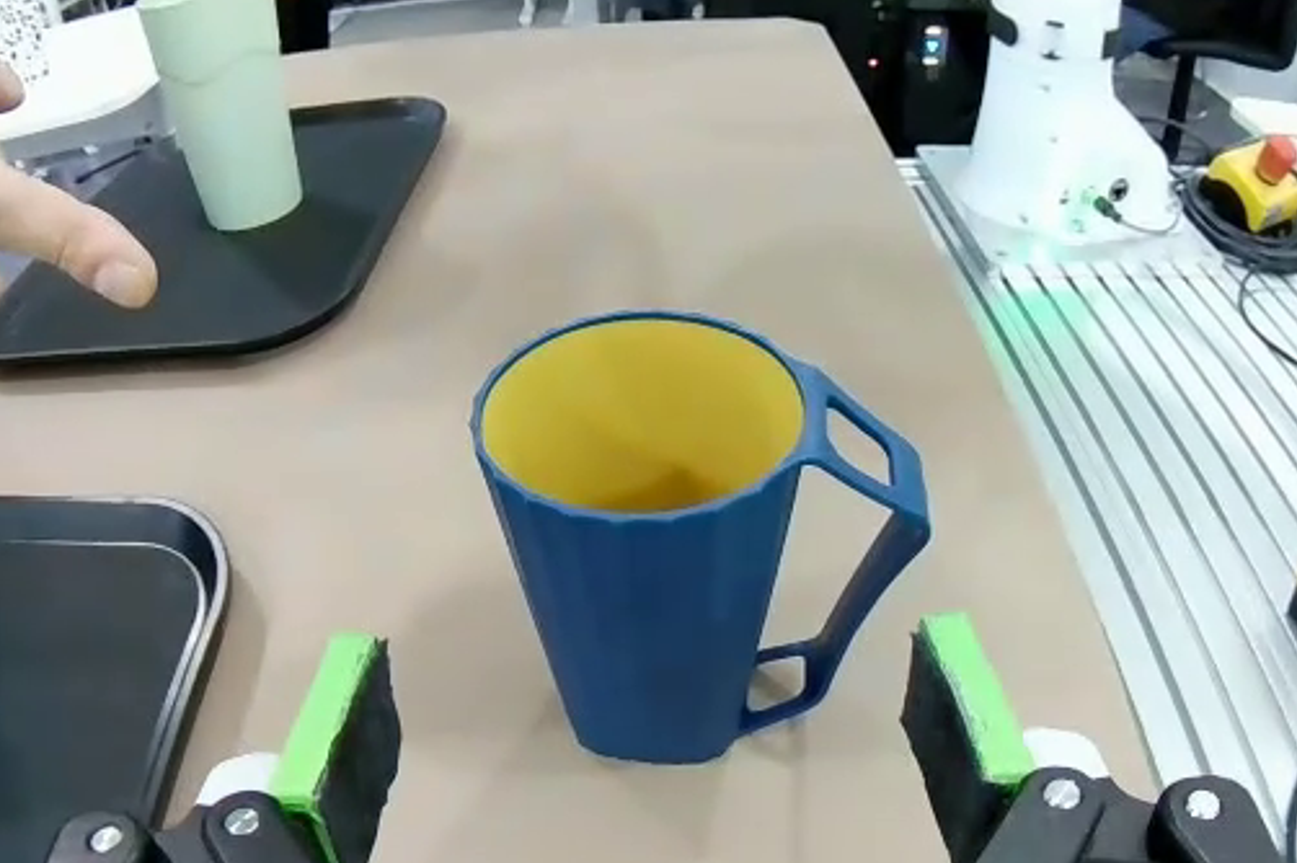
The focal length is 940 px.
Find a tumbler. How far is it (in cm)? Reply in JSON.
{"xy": [226, 99], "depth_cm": 50.5}
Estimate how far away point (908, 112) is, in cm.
262.3
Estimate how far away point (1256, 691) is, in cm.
41.1
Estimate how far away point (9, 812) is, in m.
0.23
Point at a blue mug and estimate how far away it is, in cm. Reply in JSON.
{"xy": [678, 533], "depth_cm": 18.6}
